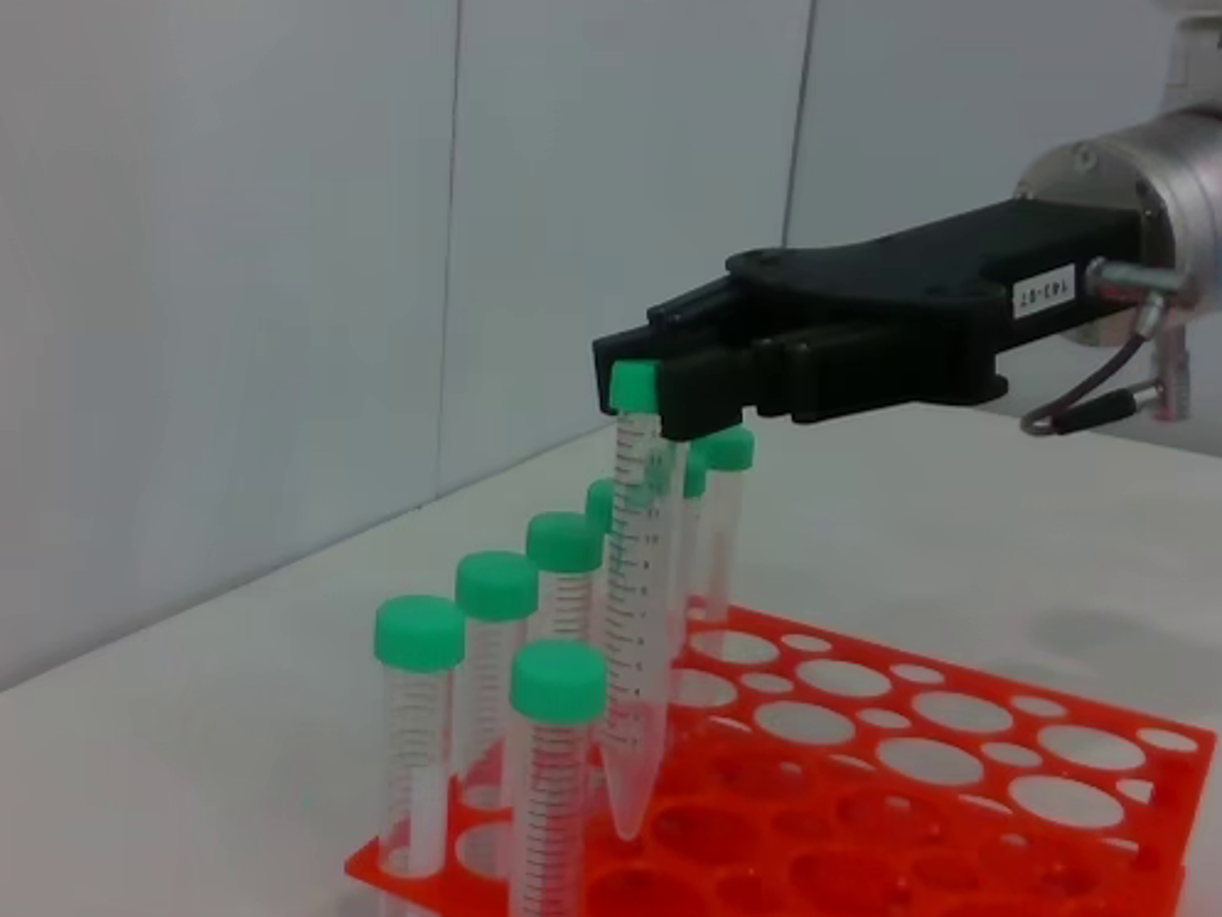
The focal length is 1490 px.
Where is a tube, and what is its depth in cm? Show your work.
Pixel: (633, 603)
Edge pixels: (638, 832), (648, 363)
Size in pixels = √((648 - 638)² + (832 - 363)²) = 469 px
Physical size ≈ 12.1 cm
Depth = focal length · physical size / size in pixels = 1490 · 12.1 / 469 = 38.4 cm
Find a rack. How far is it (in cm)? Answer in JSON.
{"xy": [1174, 755], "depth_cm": 43.0}
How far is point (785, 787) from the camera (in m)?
0.411
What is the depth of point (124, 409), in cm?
56.5
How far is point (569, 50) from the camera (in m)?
0.740
